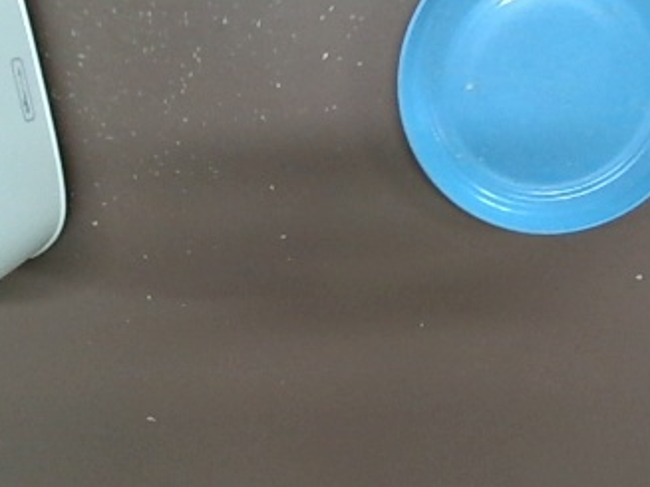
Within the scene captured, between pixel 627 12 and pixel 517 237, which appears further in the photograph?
pixel 517 237

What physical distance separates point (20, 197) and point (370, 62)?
23.0cm

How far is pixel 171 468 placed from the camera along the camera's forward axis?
618 mm

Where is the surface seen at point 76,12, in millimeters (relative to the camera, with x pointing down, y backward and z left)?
(-147, -508, 157)

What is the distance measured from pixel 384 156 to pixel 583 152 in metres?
0.133

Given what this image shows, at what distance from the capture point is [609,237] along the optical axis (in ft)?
1.723

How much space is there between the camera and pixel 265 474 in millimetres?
613

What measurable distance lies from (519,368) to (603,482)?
4.91 inches

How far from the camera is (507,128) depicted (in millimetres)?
500

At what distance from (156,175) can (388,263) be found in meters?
0.171

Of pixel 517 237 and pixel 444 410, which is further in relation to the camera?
pixel 444 410

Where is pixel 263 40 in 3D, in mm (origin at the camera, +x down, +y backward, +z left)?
(-131, -504, 39)

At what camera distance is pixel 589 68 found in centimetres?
48.3

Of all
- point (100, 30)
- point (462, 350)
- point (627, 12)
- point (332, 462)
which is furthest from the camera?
point (332, 462)

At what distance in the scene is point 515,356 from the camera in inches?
22.12

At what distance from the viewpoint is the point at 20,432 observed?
61.8 centimetres

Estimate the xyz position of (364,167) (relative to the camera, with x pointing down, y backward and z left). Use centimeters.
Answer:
(-5.1, -52.5, -2.8)

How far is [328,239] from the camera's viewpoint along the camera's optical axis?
1.786 feet

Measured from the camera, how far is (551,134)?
499 millimetres

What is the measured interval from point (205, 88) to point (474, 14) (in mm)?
181

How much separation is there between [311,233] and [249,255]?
4.7 cm

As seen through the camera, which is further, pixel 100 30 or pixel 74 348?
pixel 74 348

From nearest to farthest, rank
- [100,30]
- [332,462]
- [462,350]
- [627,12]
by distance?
[627,12]
[100,30]
[462,350]
[332,462]
